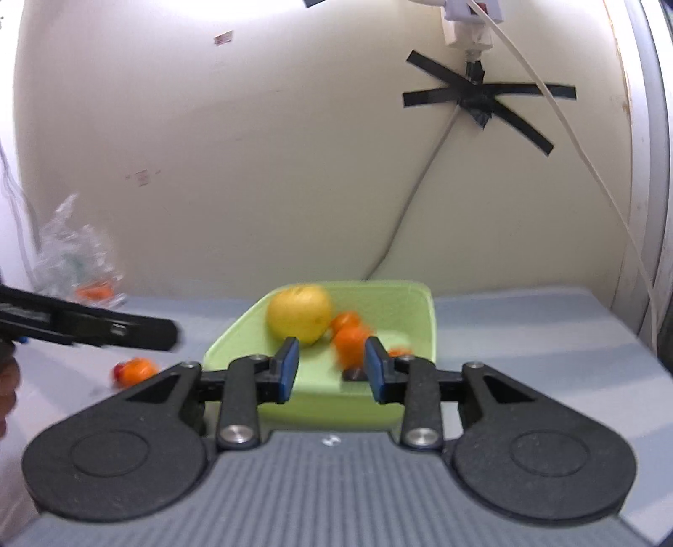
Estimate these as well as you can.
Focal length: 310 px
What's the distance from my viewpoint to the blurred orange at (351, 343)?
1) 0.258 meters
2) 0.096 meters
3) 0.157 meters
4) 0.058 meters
1
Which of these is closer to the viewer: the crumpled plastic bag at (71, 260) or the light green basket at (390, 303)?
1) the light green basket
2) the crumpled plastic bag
1
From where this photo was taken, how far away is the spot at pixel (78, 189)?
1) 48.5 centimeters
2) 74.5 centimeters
1
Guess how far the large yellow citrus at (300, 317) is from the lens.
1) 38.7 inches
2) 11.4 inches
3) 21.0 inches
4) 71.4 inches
2
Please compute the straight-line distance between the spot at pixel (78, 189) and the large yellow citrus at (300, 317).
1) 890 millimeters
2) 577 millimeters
2
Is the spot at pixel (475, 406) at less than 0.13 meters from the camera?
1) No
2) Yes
2
